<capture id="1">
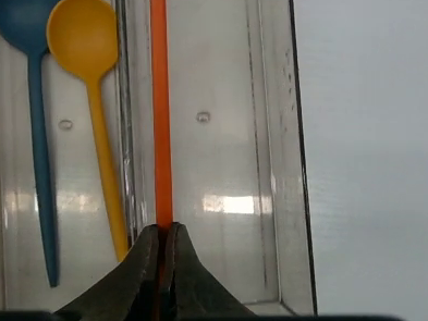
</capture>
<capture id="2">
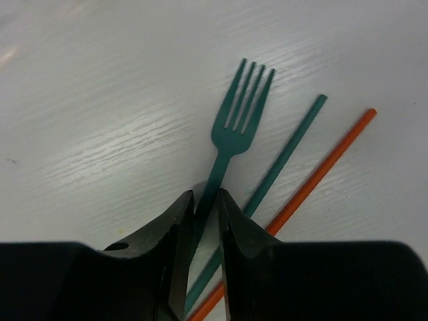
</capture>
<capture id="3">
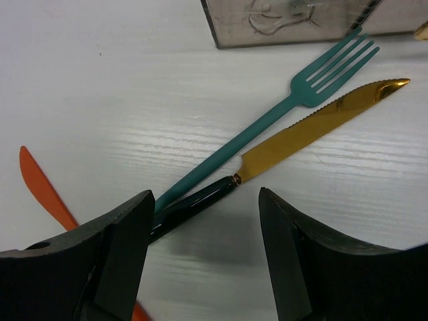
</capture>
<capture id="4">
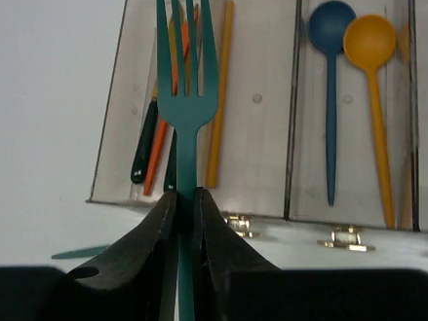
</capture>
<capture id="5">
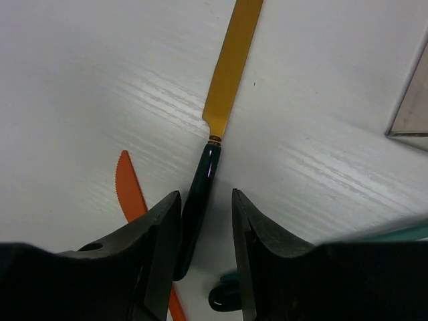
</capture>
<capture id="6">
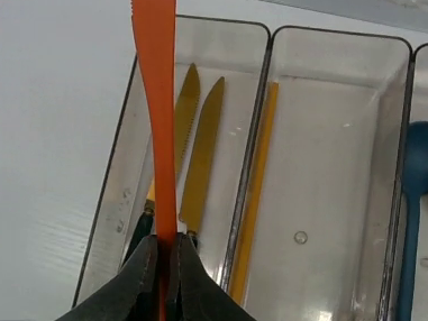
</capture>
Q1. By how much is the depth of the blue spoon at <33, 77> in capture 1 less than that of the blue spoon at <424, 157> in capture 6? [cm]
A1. 5.4 cm

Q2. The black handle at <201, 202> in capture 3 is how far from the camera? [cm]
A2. 15.6 cm

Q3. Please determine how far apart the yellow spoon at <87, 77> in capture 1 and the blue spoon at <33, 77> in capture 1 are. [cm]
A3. 3.0 cm

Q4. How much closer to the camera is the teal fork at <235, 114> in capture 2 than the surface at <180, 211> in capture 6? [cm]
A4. 15.8 cm

